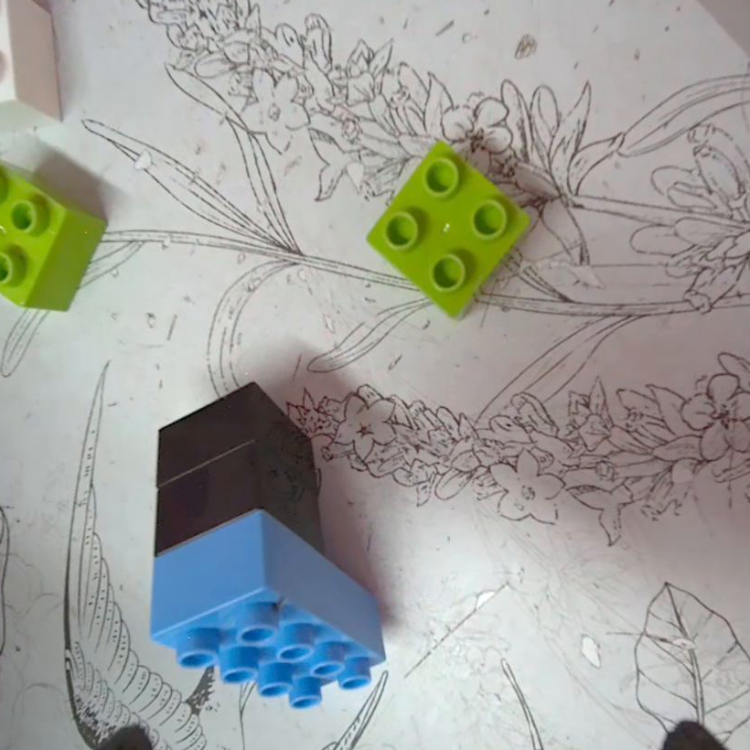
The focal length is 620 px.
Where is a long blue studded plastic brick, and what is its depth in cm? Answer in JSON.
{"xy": [259, 607], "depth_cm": 13.8}
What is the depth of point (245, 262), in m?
0.192
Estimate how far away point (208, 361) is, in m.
0.197
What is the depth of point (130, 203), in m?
0.197
